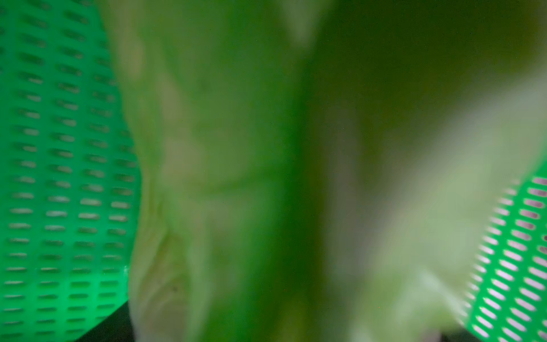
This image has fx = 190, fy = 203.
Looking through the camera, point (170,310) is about 7 centimeters away.
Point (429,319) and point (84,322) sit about 16 centimeters from each other.
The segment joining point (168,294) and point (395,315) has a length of 10 centimeters.
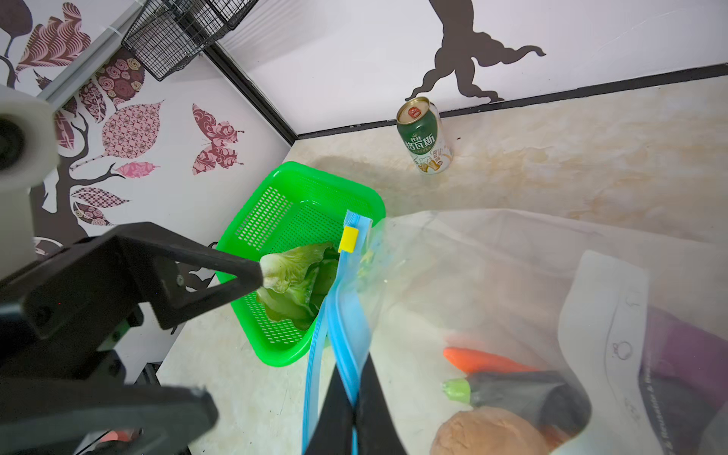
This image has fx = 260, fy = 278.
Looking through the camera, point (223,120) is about 74 centimeters away.
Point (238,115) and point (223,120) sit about 5 centimeters from each other.
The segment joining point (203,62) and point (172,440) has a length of 83 centimeters.
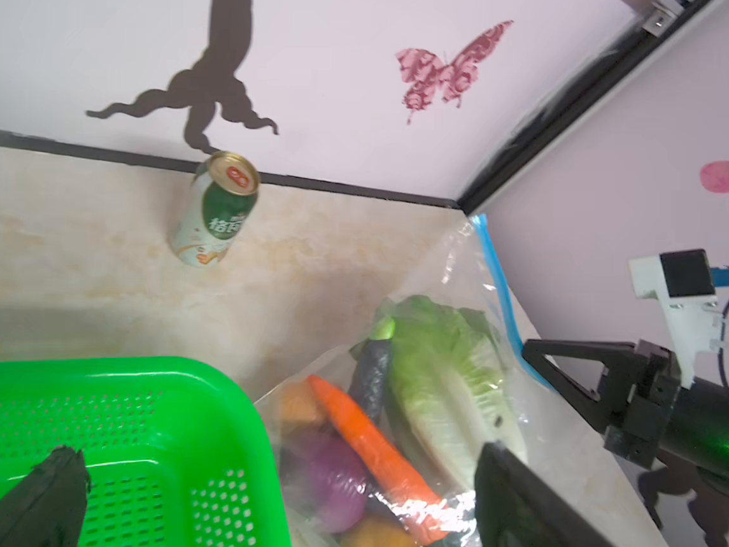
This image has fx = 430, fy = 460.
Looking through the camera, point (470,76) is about 69 centimeters away.
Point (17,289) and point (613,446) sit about 48 centimeters from each other.
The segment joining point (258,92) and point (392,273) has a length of 31 centimeters.
